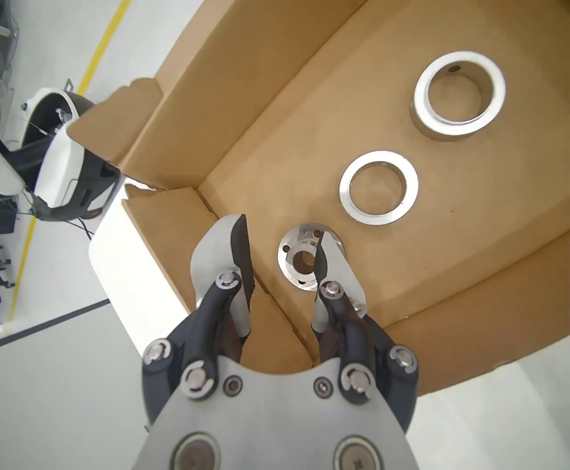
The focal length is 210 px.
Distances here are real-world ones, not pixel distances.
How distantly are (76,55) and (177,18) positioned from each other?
3.397 ft

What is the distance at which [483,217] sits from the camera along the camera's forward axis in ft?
0.425

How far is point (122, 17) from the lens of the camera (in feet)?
3.732

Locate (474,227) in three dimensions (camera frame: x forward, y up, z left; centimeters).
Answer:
(13.2, 0.7, -12.8)

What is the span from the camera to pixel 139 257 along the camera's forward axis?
0.887ft

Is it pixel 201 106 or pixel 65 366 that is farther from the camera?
pixel 65 366

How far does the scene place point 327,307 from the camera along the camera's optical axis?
8.3 cm

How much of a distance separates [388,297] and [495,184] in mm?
101

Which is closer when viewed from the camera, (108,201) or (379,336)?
(379,336)

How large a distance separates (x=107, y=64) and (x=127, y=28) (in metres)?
0.260

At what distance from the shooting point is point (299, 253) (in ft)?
0.583

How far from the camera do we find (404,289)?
15.6cm

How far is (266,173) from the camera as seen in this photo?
0.611 ft

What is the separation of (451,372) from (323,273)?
0.277ft

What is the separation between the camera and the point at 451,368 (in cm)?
10.4

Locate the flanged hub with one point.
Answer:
[298, 262]

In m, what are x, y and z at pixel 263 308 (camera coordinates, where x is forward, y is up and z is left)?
(0.189, -0.063, 0.013)
